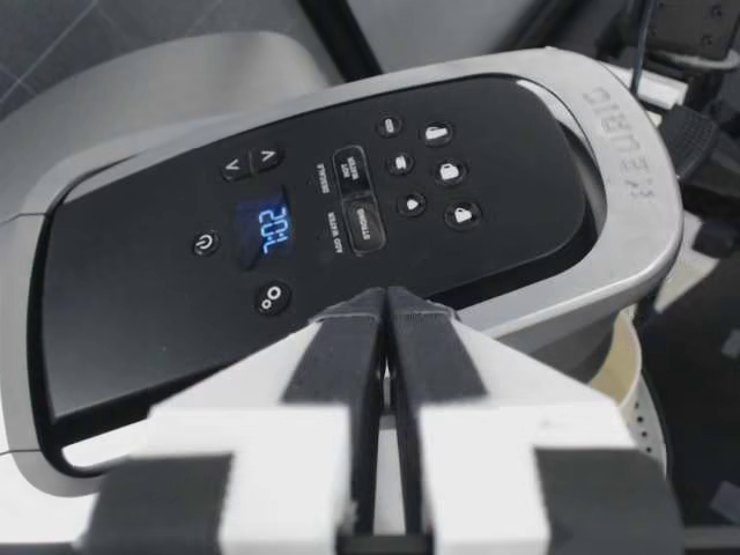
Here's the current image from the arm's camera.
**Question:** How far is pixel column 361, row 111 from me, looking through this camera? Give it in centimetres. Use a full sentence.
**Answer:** The depth of pixel column 361, row 111 is 23.9 centimetres.

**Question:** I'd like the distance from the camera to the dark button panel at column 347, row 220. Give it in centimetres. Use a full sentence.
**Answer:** From the lens, the dark button panel at column 347, row 220 is about 21.7 centimetres away.

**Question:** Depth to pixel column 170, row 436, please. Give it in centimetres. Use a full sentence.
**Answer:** Pixel column 170, row 436 sits 6.4 centimetres from the camera.

